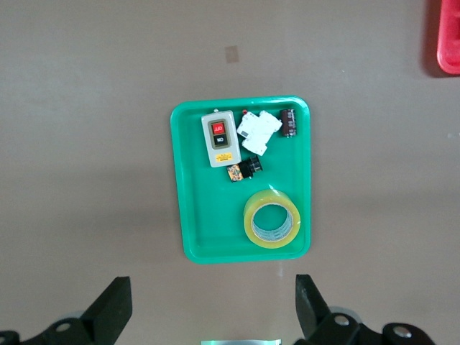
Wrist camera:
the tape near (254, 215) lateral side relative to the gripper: right
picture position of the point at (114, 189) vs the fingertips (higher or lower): higher
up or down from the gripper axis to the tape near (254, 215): down
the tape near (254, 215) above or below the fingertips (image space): above
